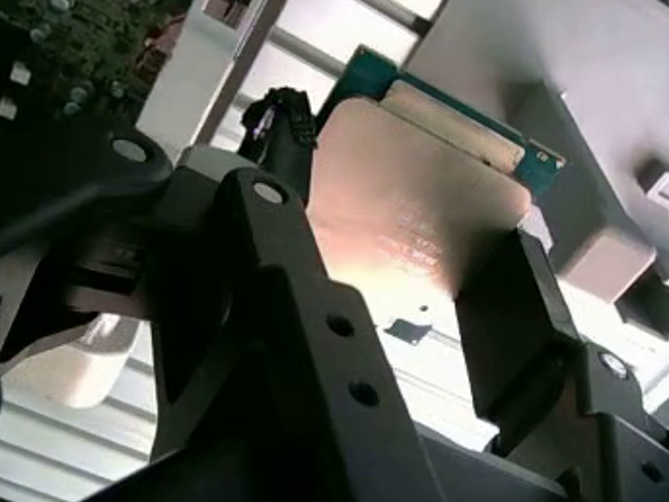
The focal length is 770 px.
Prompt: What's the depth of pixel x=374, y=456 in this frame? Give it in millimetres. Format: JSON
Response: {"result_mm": 73}

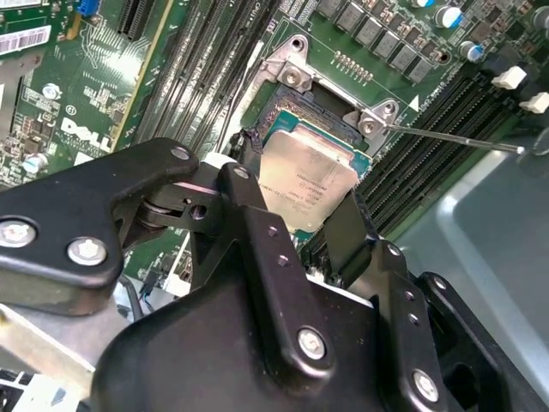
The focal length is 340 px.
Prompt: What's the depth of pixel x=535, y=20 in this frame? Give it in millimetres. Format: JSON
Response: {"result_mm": 149}

